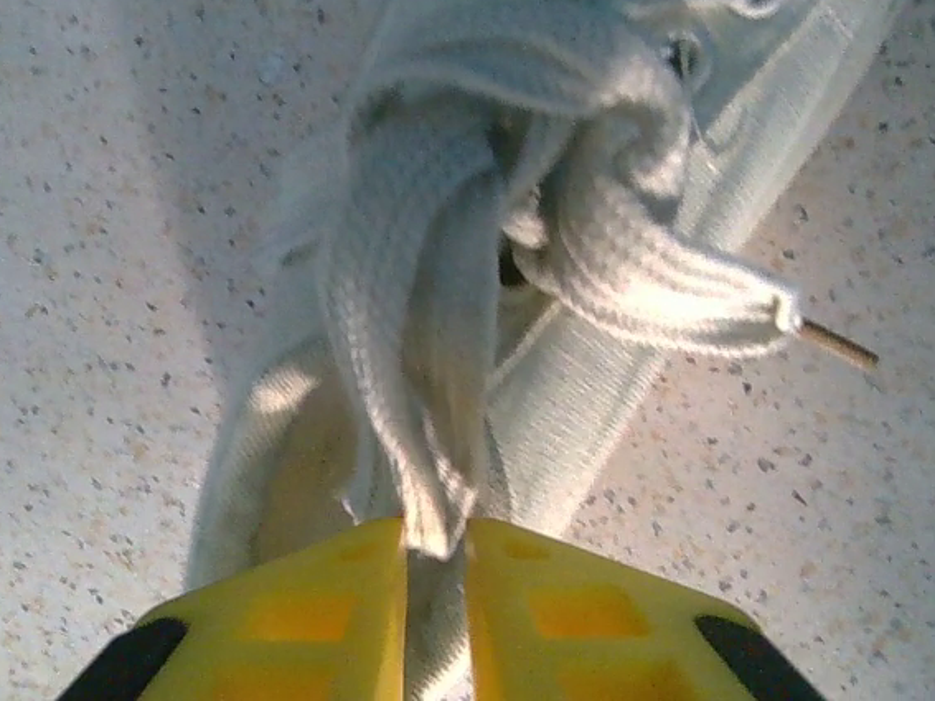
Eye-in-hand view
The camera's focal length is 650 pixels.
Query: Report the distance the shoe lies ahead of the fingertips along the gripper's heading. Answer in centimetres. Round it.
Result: About 1 cm.
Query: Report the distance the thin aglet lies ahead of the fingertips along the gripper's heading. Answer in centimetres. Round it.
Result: About 8 cm.
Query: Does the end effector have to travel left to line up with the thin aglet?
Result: No.
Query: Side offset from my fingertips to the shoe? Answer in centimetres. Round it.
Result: Right by 2 cm.
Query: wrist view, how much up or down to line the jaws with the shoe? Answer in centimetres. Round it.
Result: Up by 6 cm.
